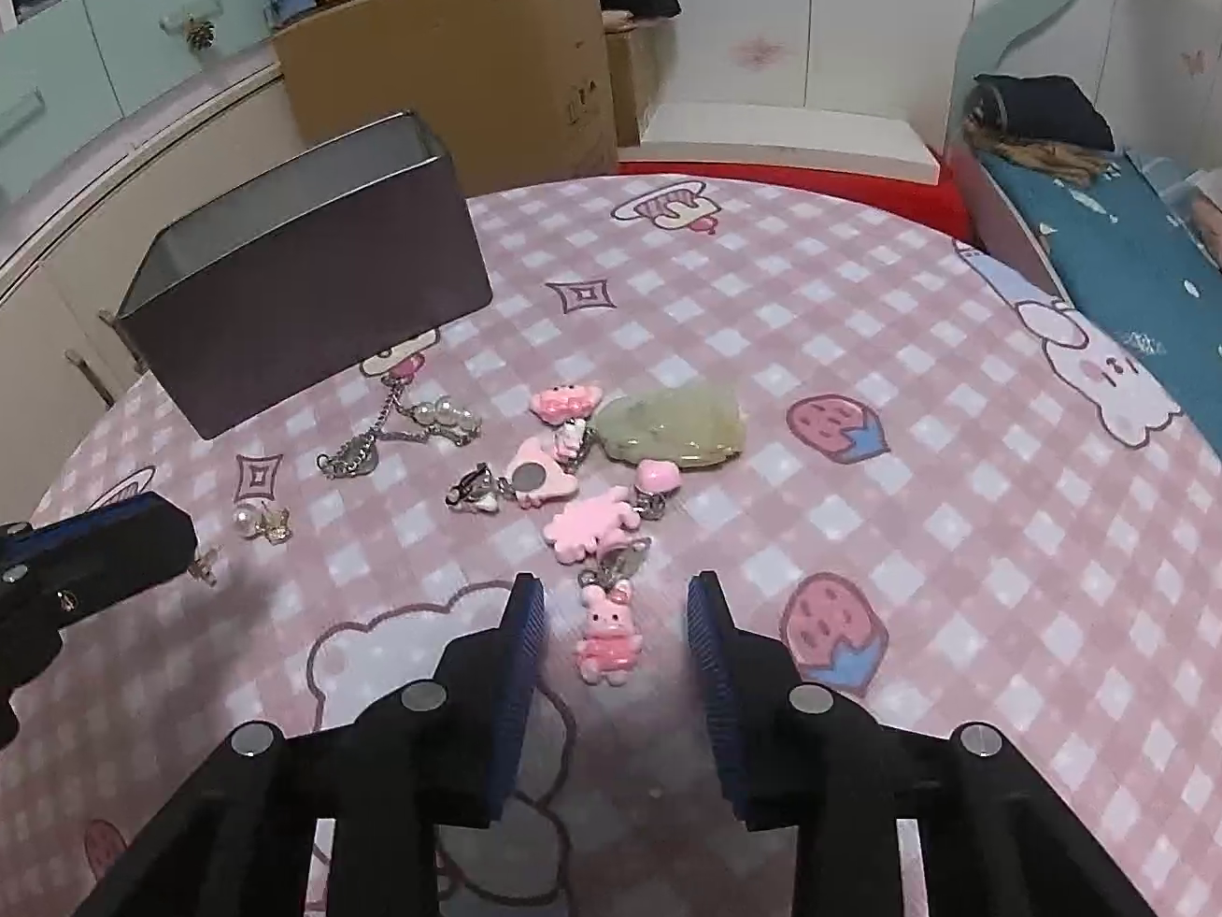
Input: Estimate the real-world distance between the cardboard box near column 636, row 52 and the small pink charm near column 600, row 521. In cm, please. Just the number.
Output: 117.6
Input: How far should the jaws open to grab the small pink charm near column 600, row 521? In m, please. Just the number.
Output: 0.016
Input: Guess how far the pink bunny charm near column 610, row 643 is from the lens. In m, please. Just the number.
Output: 0.135
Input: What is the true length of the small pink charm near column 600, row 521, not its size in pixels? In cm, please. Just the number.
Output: 2.5
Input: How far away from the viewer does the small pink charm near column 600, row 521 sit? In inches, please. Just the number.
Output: 5.9
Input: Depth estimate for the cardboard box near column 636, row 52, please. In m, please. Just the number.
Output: 0.988
